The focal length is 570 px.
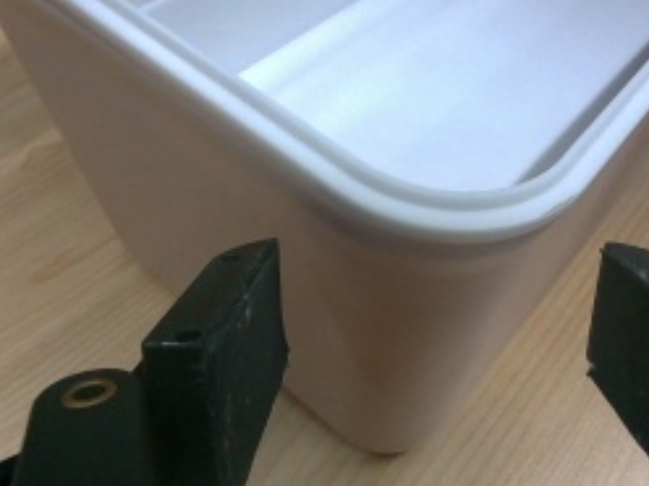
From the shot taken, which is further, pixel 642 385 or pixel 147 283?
pixel 147 283

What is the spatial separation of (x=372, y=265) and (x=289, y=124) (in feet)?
0.090

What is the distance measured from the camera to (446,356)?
12.6 centimetres

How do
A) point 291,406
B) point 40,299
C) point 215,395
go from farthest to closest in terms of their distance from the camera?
point 40,299 > point 291,406 > point 215,395

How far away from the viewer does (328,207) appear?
0.093m

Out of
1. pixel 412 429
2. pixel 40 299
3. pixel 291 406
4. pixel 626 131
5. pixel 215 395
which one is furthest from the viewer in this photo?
pixel 40 299

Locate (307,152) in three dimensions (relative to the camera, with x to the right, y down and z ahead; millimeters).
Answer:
(-2, -14, 91)

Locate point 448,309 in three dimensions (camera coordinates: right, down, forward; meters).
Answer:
(0.024, 0.013, 0.106)

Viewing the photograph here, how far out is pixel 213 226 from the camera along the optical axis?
5.20 inches

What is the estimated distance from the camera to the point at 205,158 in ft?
0.329

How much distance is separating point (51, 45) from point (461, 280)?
0.093 metres

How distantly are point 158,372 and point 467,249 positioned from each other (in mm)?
48

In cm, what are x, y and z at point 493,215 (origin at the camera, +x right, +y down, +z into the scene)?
(2.6, -0.4, 8.4)

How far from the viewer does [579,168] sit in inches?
3.50

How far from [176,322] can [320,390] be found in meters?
0.097

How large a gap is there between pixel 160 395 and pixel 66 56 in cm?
7.7

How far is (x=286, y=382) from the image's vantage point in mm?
190

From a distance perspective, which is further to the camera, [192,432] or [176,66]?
[176,66]

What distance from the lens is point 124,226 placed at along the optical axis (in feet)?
0.669

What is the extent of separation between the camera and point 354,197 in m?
0.087

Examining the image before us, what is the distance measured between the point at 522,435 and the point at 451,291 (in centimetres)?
11.2

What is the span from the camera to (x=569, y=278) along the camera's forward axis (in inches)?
8.75
